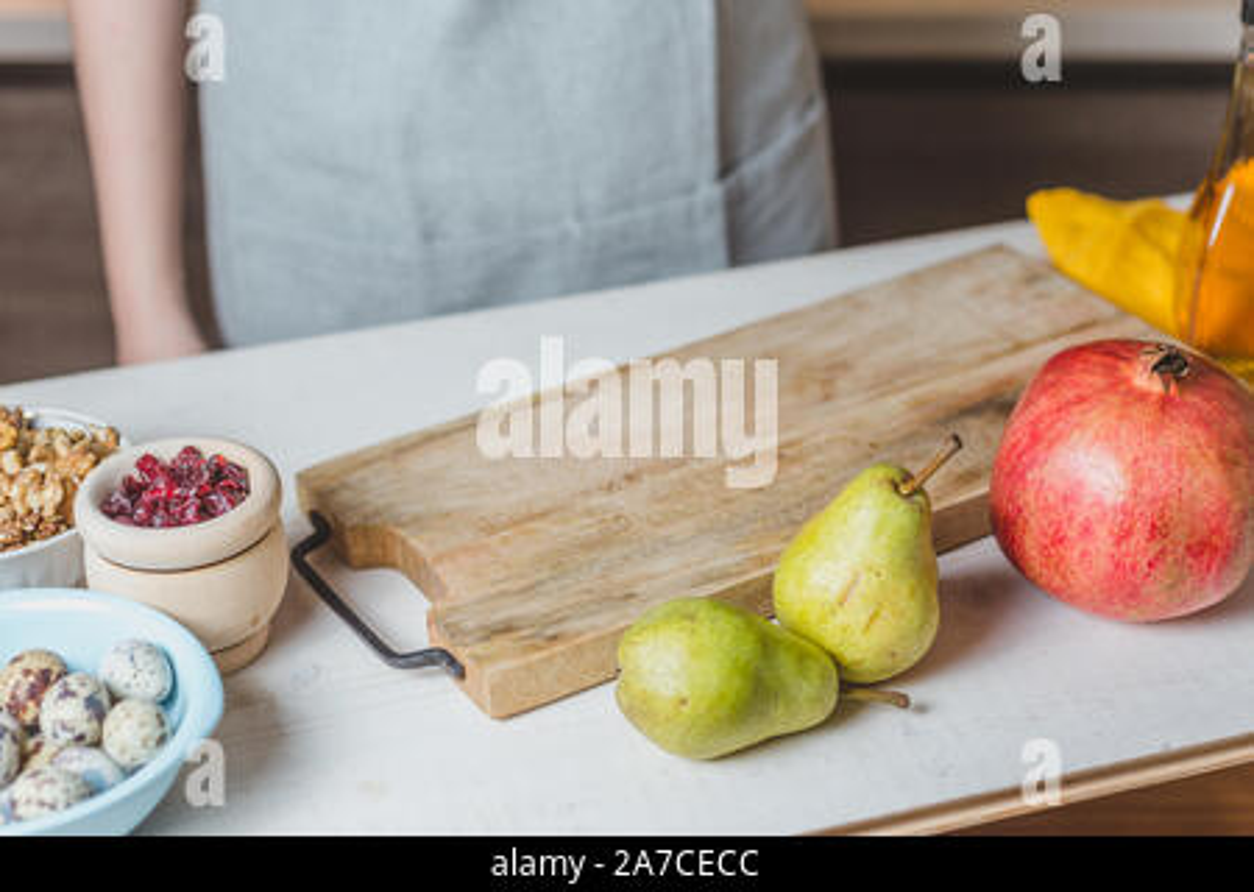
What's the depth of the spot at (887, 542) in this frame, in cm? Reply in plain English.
The spot at (887, 542) lies at roughly 77.3 centimetres from the camera.

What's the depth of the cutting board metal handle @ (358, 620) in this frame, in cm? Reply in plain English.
The cutting board metal handle @ (358, 620) lies at roughly 82.3 centimetres from the camera.

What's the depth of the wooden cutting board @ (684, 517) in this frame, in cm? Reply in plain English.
The wooden cutting board @ (684, 517) lies at roughly 86.4 centimetres from the camera.

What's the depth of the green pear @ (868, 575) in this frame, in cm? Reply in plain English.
The green pear @ (868, 575) lies at roughly 77.2 centimetres from the camera.

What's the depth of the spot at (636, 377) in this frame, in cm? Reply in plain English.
The spot at (636, 377) lies at roughly 96.3 centimetres from the camera.

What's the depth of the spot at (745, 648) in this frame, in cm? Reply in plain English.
The spot at (745, 648) lies at roughly 74.8 centimetres from the camera.

